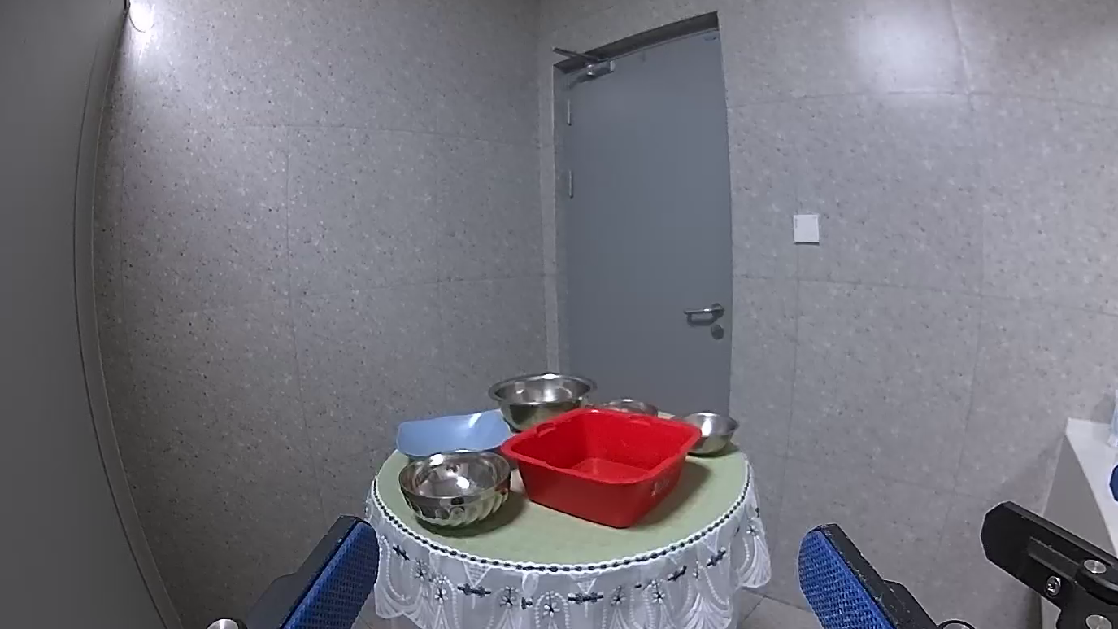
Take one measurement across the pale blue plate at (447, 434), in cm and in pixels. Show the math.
Real size: about 21.2 cm
Edge pixels: (396, 442), (508, 427)
Size in pixels = sqrt((508 - 396)^2 + (442 - 427)^2) = 113 px
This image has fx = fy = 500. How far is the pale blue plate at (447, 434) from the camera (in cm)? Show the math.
Depth = focal length * real size / size in pixels = 500 * 21.2 / 113 = 93.8 cm
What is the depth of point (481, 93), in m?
2.08
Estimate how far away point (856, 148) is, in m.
1.39
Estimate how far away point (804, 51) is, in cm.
141.5
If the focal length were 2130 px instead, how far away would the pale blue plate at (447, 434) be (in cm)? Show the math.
Depth = focal length * real size / size in pixels = 2130 * 21.2 / 113 = 399.6 cm
